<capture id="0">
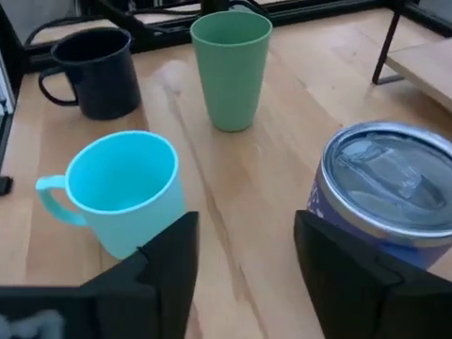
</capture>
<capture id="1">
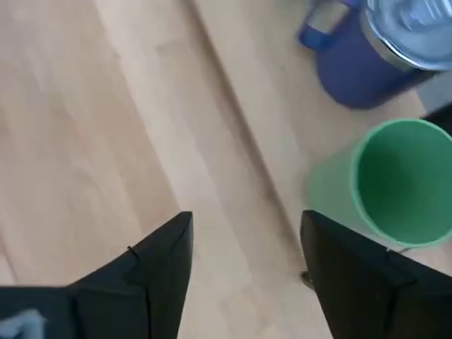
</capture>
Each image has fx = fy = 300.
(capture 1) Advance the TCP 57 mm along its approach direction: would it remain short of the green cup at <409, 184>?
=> yes
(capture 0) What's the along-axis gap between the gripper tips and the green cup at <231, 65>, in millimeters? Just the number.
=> 228
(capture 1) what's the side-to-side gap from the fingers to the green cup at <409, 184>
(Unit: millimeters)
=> right 136
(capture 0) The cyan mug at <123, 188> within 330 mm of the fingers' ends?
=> yes
